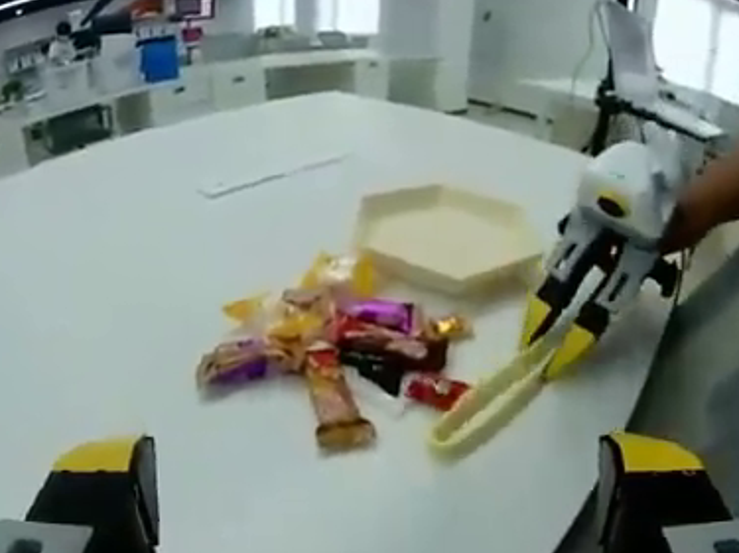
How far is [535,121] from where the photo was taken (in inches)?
168.48

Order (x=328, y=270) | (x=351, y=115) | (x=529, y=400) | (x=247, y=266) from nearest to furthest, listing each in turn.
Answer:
(x=529, y=400)
(x=328, y=270)
(x=247, y=266)
(x=351, y=115)

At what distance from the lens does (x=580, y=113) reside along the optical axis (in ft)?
6.576

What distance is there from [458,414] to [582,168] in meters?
0.693

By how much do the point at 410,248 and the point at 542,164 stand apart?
45.8 cm

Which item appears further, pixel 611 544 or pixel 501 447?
pixel 501 447

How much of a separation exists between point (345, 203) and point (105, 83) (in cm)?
227.5

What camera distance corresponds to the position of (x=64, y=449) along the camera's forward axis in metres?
0.220

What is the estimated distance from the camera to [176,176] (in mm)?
661

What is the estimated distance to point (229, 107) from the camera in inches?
92.27

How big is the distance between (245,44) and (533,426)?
4282 millimetres

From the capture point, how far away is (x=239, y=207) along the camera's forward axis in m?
0.546

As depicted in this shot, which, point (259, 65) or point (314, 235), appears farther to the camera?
point (259, 65)

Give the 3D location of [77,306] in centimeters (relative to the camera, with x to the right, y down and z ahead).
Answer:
(-30.3, 3.3, 35.5)

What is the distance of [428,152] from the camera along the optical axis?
0.769 m

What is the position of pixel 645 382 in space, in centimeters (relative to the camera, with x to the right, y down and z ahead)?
(23.4, 9.2, 28.9)

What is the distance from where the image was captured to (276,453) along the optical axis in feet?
0.802

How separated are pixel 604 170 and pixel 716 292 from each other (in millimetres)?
232

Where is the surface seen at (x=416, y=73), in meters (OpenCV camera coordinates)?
(0.503, -2.157, 4.050)

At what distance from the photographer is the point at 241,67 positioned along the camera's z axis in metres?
2.292

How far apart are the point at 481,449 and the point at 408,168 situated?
20.79 inches

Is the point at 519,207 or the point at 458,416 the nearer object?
the point at 458,416

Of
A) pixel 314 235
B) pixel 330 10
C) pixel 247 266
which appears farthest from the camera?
pixel 330 10
